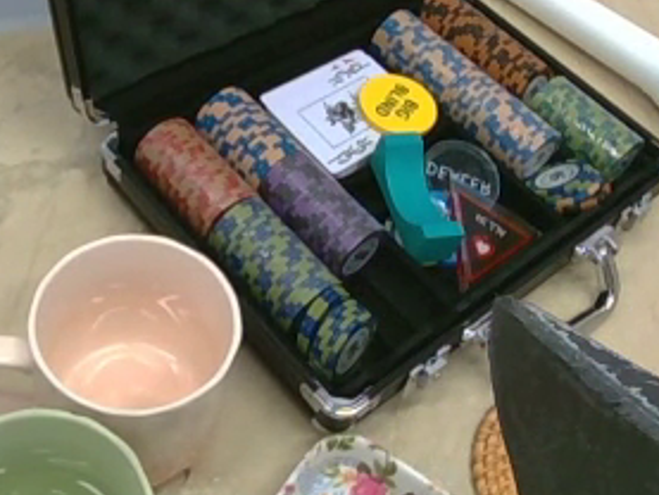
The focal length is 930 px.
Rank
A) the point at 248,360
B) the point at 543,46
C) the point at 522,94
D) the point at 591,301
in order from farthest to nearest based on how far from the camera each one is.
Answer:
the point at 543,46
the point at 522,94
the point at 591,301
the point at 248,360

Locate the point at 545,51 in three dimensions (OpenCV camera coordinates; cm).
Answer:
(15.8, -14.4, 68.0)

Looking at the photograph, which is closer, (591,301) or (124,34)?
(124,34)

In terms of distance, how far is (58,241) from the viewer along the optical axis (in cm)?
50.4

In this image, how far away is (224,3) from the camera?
0.55 m

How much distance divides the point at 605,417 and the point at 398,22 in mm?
524

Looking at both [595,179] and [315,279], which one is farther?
[595,179]

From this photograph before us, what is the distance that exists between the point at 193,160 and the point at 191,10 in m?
0.10

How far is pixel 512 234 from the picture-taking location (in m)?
0.55

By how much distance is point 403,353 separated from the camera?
45.9cm

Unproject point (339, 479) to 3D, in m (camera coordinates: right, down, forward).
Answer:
(0.004, 0.110, 0.456)

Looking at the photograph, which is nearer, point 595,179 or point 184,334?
point 184,334

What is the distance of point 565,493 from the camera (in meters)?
0.12

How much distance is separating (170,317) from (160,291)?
0.02 meters

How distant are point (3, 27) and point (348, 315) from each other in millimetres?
320

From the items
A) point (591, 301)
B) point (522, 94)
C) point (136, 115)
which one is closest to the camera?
point (136, 115)

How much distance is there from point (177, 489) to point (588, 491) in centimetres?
35.3

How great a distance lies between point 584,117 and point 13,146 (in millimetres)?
348

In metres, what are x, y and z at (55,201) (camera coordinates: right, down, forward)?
(-0.156, -0.026, 0.519)

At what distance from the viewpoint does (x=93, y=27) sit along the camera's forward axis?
1.592ft

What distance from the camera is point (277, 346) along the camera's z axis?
458 millimetres

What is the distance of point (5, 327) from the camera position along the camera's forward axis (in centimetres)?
46.7

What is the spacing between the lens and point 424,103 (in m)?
0.58
